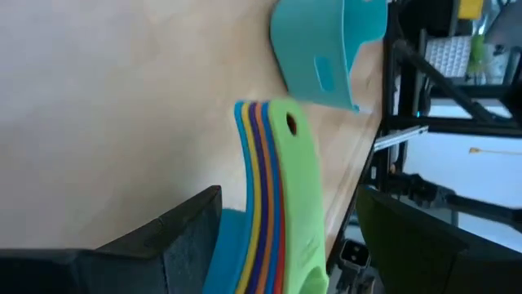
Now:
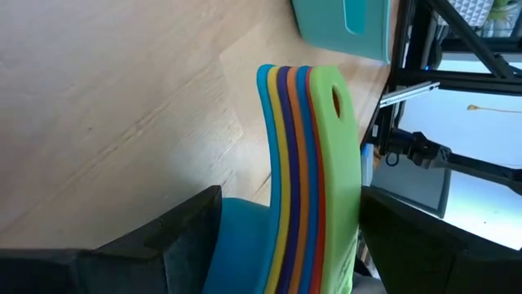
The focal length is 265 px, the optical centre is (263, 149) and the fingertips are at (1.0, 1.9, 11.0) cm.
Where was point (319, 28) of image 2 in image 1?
[301, 88]
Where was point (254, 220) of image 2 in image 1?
[237, 225]
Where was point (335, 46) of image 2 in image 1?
[315, 101]
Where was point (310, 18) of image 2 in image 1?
[294, 81]
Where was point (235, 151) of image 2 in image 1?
[238, 182]
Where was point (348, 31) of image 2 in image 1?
[322, 90]
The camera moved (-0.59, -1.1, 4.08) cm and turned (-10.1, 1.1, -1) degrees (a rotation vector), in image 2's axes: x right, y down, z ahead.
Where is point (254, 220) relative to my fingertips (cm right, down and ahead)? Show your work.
Match in image 1: (237, 225)
Lens distortion: small
With the camera's turn undone = (237, 225) rotated by (10.1, -1.1, 1) degrees = (232, 176)
Parallax in y = 176 - 220 = -44 px
Pixels from centre = 176 - 149 = 27 px
Depth = (focal length · move down - pixels from centre · move ahead) / parallax = (265 · (-1.1) - 27 · 4.08) / (-44) = (-291.5 - 110.16) / (-44) = -401.66 / (-44) = 9.1 cm
Right of the camera = (x - centre x) · depth / focal length = (254 - 263) · 9.1 / 265 = -0.3 cm
Down from the camera = (y - centre y) · depth / focal length = (220 - 149) · 9.1 / 265 = 2.4 cm
From the fingertips = (right, down, depth) - fingertips = (-0.3, 2.4, 9.1) - (1.0, 1.9, 11.0) = (-1.3, 0.5, -1.9) cm
Would the fingertips close on that exact spot? yes
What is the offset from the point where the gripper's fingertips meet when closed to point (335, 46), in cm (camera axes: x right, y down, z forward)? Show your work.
Match in image 1: (315, 101)
Lens distortion: small
With the camera's turn undone = (315, 101) rotated by (10.1, -1.1, 1) degrees = (313, 52)
Parallax in x = 313 - 335 = -22 px
Pixels from centre = 313 - 263 = 50 px
Depth = (focal length · move right - pixels from centre · move ahead) / parallax = (265 · (-0.59) - 50 · 4.08) / (-22) = (-156.35 - 204) / (-22) = -360.35 / (-22) = 16.4 cm
Right of the camera = (x - centre x) · depth / focal length = (335 - 263) · 16.4 / 265 = 4.5 cm
Down from the camera = (y - centre y) · depth / focal length = (46 - 149) · 16.4 / 265 = -6.4 cm
From the fingertips = (right, down, depth) - fingertips = (4.5, -6.4, 16.4) - (1.0, 1.9, 11.0) = (3.5, -8.3, 5.4) cm
Would the fingertips close on that exact spot? no
